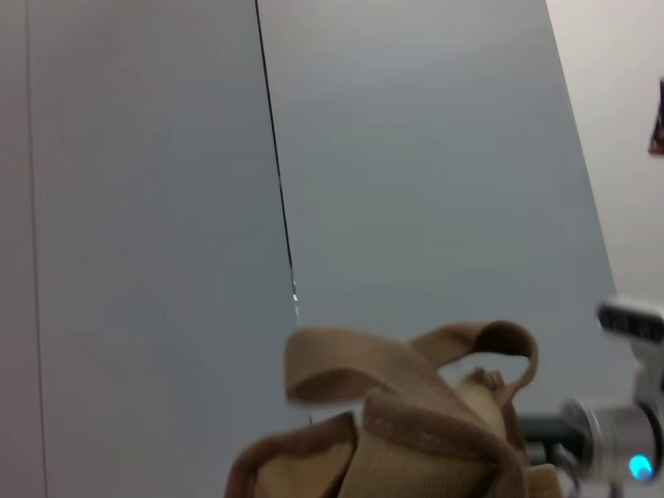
Prompt: depth of the point at 574,131
Give it in m.
Response: 0.794 m

Prompt: depth of the point at 247,170
Give it in m.
Response: 0.908 m

Prompt: depth of the point at 98,208
Give it in m.
Response: 0.630 m

Prompt: depth of the point at 589,100
Give it in m.
Response: 1.917 m

Prompt: depth of the point at 560,104
Give it in m.
Response: 0.804 m

Prompt: depth of the point at 74,39
Give it in m.
Response: 0.646 m

